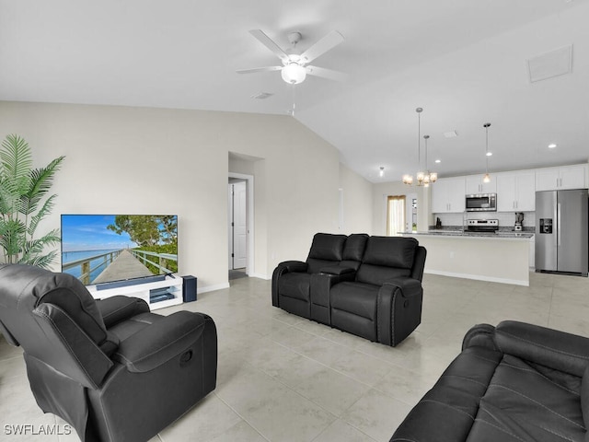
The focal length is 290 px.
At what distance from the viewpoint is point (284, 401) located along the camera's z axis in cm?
191

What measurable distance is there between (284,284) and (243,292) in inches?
54.1

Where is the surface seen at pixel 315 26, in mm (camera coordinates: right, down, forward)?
(196, -1839, 2709)

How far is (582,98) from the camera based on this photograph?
400 centimetres

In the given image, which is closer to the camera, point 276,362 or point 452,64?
point 276,362

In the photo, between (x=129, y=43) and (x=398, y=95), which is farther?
(x=398, y=95)

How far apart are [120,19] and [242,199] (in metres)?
4.50

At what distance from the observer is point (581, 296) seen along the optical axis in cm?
430

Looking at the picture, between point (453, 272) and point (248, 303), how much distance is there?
4.40 m

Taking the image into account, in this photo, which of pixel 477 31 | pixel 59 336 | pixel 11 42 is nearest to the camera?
pixel 59 336

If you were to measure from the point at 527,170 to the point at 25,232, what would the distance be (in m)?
8.90

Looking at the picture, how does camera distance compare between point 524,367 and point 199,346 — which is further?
point 199,346

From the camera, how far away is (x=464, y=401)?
3.78 ft

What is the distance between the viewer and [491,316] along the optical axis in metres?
3.53

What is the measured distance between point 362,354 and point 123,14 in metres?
3.39

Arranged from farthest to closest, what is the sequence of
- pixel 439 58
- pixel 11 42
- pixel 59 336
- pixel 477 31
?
pixel 439 58 → pixel 477 31 → pixel 11 42 → pixel 59 336

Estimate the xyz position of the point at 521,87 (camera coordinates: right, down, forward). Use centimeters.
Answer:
(315, -184, 397)

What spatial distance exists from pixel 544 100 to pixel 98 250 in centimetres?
641

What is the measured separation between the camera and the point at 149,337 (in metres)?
1.51

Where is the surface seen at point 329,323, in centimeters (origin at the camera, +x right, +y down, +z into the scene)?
(37, 110, 308)

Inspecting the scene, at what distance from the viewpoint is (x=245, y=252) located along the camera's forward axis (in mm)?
6816

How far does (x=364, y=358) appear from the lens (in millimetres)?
2484

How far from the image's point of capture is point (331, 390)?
203cm
